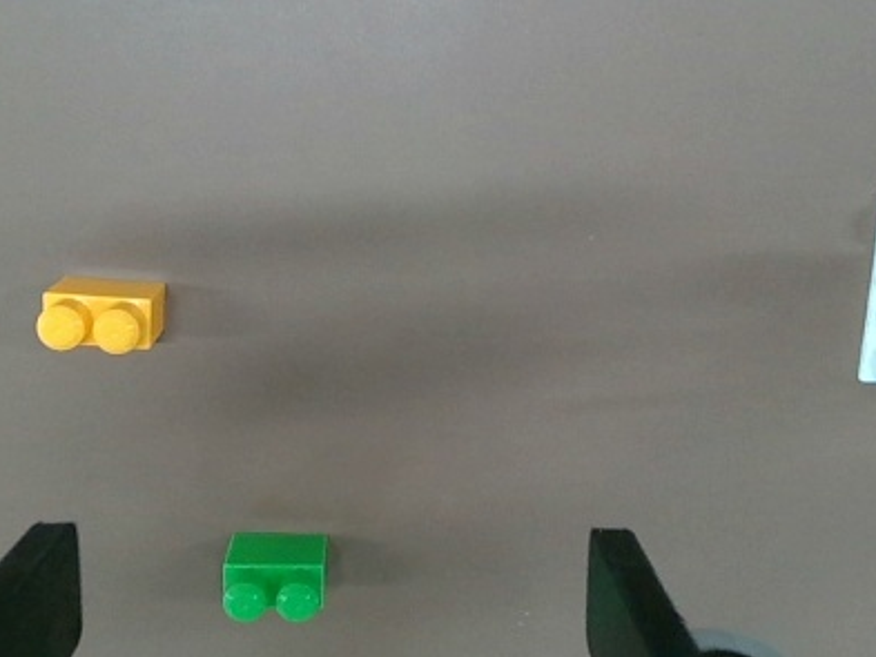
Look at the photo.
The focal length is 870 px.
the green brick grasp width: 6 cm.
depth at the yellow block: 49 cm.
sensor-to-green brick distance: 53 cm.
